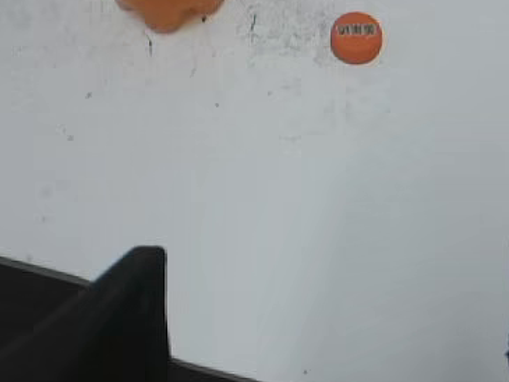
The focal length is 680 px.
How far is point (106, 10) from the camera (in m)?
0.388
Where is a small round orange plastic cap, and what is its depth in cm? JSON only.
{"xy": [356, 34], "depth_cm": 37.2}
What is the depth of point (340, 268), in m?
0.320
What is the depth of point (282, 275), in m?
0.318
